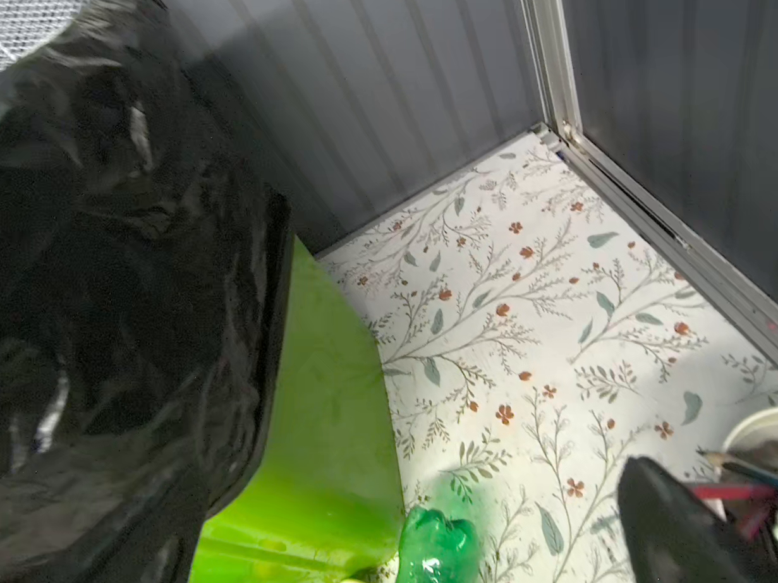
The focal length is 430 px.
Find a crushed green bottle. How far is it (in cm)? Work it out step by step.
Position in the image: (437, 566)
Endpoints: (399, 565), (474, 580)
Apparent span = √((474 − 399)² + (580 − 565)²) = 76 px
True span ≈ 5.5 cm
Depth = focal length × true span ÷ apparent span = 430 × 5.5 ÷ 76 = 31.1 cm
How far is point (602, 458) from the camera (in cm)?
34.6
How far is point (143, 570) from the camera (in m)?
0.07
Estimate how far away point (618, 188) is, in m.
0.56
